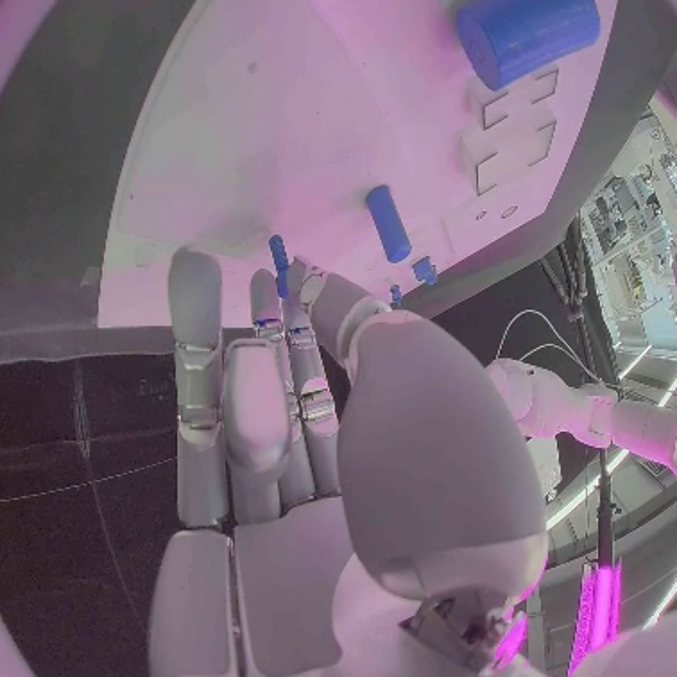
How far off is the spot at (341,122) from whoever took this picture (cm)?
10.6
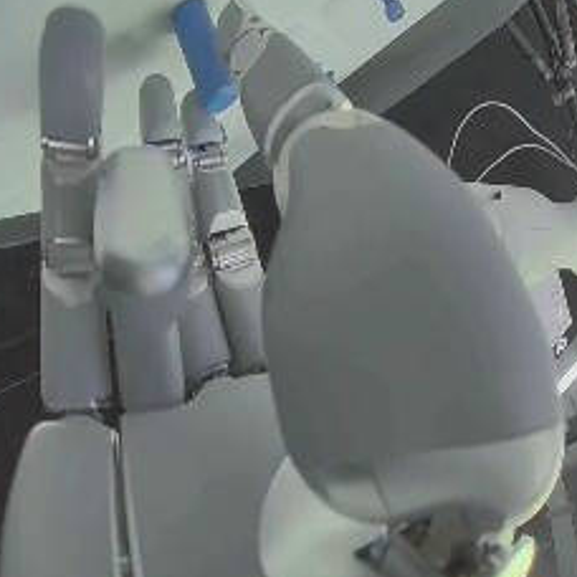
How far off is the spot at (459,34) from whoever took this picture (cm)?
43.7
